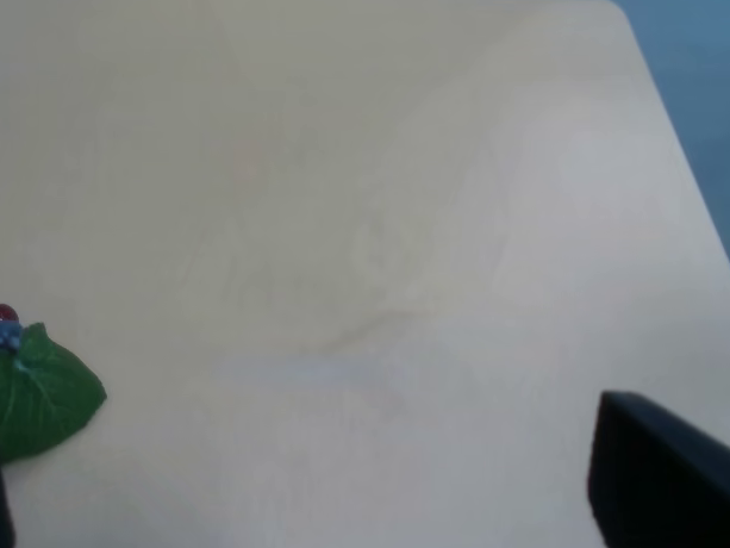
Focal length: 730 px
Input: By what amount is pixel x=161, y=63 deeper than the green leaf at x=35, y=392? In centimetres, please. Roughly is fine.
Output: 18
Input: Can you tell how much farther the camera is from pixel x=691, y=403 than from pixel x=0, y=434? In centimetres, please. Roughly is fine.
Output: 7
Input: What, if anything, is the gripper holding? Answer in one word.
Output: Nothing
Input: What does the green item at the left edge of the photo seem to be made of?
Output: Fabric or a real leaf
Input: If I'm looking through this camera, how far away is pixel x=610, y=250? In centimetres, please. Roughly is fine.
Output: 47
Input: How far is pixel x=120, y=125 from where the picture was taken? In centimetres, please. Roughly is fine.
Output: 50
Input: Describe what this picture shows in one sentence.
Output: A mostly bare, pale tabletop with a green leaf-shaped item at the left edge, a blue area at the upper right, and blurry dark gripper parts at the lower edges.
